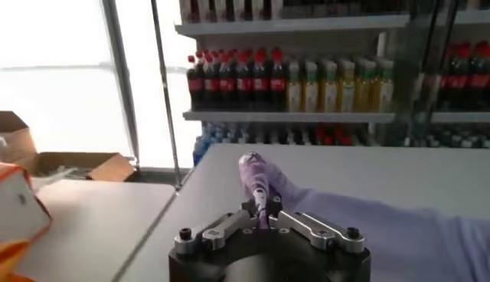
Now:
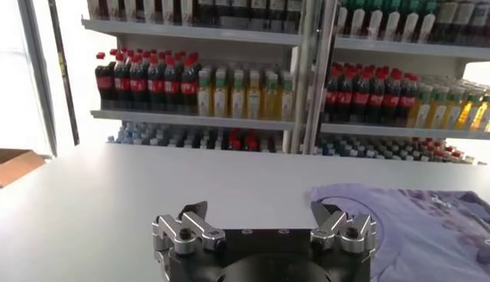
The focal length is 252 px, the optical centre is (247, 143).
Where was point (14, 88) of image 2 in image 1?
[103, 97]
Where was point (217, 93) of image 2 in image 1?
[309, 87]
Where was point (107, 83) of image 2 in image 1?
[198, 85]
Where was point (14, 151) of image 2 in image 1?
[106, 154]
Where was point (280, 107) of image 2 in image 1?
[378, 98]
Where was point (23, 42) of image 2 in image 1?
[109, 53]
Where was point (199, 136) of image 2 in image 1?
[282, 132]
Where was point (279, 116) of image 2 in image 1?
[376, 108]
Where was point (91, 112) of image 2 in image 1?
[183, 114]
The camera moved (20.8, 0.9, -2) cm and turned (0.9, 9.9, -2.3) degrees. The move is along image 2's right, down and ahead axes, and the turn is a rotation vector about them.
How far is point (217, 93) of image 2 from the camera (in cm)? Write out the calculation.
Match in image 1: (309, 87)
Lens distortion: small
Corrected for the turn = (309, 87) rotated by (-0.9, -9.9, 2.3) degrees = (266, 94)
Shift in x = 266 - 217 = 49 px
Pixels from centre = 266 - 247 = 19 px
Depth = (focal length * move right - pixels from centre * move ahead) / shift = (252 * 20.8 - 19 * (-2)) / 49 = (5241.6 - (-38)) / 49 = 5279.6 / 49 = 107.7 cm
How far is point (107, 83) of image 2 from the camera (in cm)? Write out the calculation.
Match in image 1: (198, 85)
Lens distortion: small
Corrected for the turn = (198, 85) rotated by (-0.9, -9.9, 2.3) degrees = (154, 83)
Shift in x = 154 - 107 = 47 px
Pixels from centre = 154 - 247 = -93 px
Depth = (focal length * move right - pixels from centre * move ahead) / shift = (252 * 20.8 - (-93) * (-2)) / 47 = (5241.6 - 186) / 47 = 5055.6 / 47 = 107.6 cm
